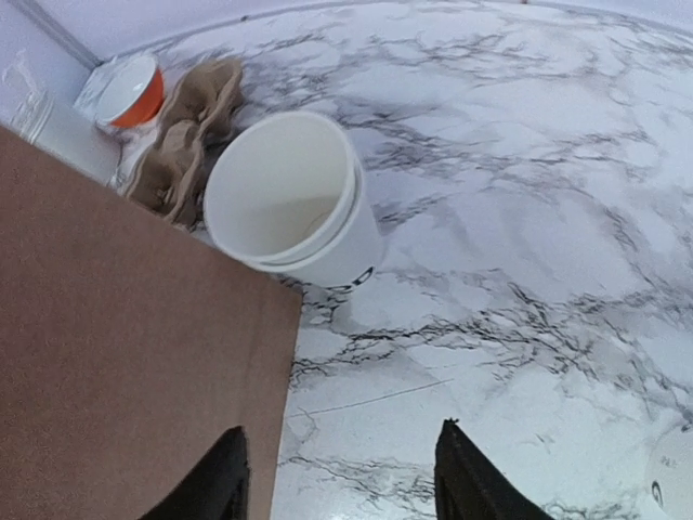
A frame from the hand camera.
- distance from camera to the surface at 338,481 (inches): 9.7
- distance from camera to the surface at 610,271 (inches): 9.0
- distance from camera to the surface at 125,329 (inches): 5.3
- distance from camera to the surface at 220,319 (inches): 7.9
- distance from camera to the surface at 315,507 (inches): 9.6
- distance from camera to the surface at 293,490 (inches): 10.0
